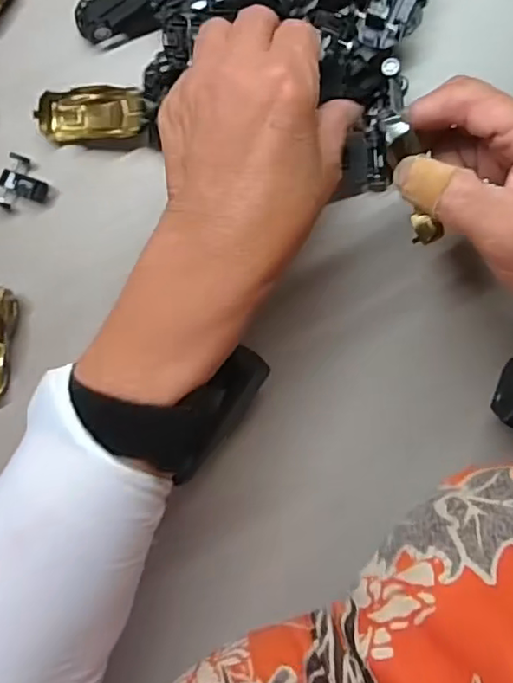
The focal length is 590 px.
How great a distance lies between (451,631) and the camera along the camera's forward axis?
0.751 ft

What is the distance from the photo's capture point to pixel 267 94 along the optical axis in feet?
0.721

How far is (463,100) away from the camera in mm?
222

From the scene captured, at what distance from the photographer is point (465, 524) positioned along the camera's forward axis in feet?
0.851

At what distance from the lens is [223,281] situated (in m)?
0.237

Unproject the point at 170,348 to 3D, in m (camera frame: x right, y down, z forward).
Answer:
(-0.032, 0.000, 0.242)

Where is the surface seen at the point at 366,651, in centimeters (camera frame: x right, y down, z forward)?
(4.5, 11.6, 25.0)

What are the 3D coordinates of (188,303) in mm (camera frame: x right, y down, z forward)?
(-25, -17, 239)

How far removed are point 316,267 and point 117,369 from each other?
137 millimetres

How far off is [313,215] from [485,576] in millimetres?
156

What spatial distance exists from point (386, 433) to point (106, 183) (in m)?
0.219

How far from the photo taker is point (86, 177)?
1.156 ft

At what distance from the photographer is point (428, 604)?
0.239m

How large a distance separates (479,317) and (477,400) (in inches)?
1.84

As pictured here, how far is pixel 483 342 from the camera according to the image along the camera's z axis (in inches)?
12.72

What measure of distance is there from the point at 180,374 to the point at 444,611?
133 mm

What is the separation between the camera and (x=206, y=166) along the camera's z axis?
233mm

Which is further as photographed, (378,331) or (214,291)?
(378,331)

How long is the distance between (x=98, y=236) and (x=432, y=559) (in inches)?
9.72

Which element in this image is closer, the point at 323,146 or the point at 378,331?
the point at 323,146
